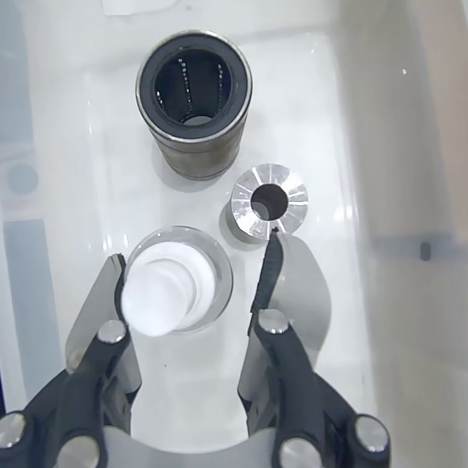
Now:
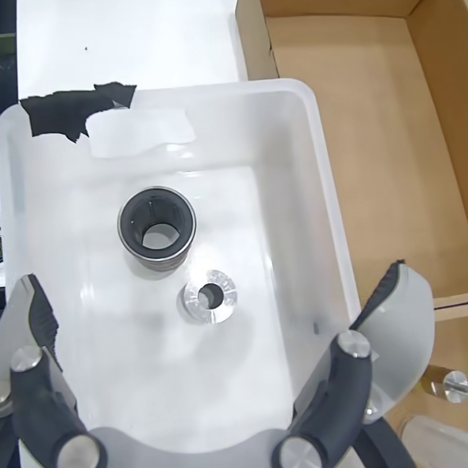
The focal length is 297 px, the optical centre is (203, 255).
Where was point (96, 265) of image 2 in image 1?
[117, 173]
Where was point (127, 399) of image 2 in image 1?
[159, 337]
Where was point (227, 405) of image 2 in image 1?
hidden
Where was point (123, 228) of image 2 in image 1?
[144, 94]
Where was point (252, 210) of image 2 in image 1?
[325, 96]
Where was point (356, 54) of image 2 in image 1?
out of view
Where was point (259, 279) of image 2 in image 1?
[332, 192]
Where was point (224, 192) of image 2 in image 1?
[286, 72]
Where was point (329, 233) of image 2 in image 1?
out of view
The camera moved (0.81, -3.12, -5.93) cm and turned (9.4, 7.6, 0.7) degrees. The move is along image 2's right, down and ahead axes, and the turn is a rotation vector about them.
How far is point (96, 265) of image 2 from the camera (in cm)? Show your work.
Match in image 1: (117, 173)
Lens distortion: small
Without the rotation = (117, 173) rotated by (-9.4, -7.6, -0.7) degrees = (75, 222)
Shift in y = 222 - 265 = -43 px
Pixels from centre = 222 - 255 = -33 px
Depth = (focal length × move down - pixels from centre × move ahead) / shift = (297 × (-3.12) - (-33) × (-5.93)) / (-43) = (-926.64 - 195.69) / (-43) = -1122.33 / (-43) = 26.1 cm
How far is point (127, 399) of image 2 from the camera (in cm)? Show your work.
Match in image 1: (159, 337)
Lens distortion: small
Without the rotation = (159, 337) rotated by (-9.4, -7.6, -0.7) degrees = (115, 397)
Shift in x = 115 - 127 = -12 px
Pixels from centre = 115 - 203 = -88 px
Depth = (focal length × move right - pixels from centre × move ahead) / shift = (297 × 0.81 - (-88) × (-5.93)) / (-12) = (240.57 - 521.84) / (-12) = -281.27 / (-12) = 23.4 cm
